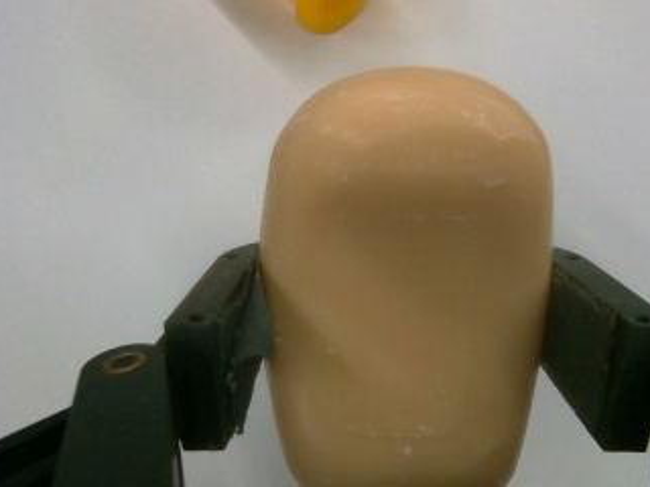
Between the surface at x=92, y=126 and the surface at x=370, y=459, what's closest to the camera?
surface at x=370, y=459
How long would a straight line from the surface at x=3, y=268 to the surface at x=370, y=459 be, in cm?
16.5
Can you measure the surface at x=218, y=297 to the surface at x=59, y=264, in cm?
13.1
